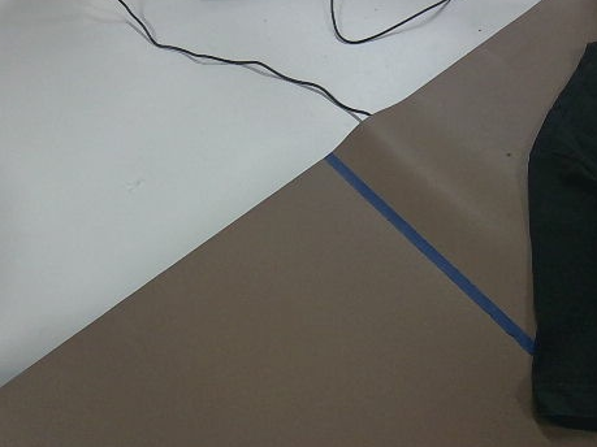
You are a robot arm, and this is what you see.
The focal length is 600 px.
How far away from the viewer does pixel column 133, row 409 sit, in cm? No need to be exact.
about 48 cm

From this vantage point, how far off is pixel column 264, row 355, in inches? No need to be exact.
about 19 in

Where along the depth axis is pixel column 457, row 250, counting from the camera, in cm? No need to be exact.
about 50 cm

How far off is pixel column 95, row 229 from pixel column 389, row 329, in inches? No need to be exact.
about 15 in

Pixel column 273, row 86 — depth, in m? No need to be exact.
about 0.78 m

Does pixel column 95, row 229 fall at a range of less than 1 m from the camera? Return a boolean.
true

